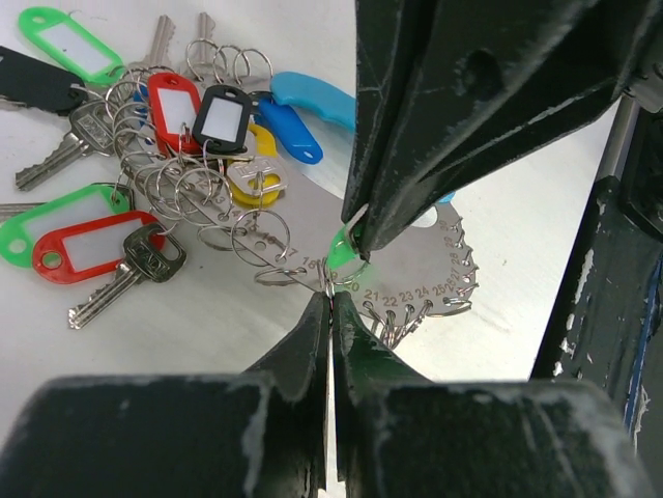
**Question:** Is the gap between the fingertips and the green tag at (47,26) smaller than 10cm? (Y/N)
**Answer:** N

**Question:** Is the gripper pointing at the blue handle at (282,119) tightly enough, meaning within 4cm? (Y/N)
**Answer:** Y

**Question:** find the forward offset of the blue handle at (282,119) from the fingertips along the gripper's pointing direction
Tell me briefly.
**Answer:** The blue handle at (282,119): 10.3cm.

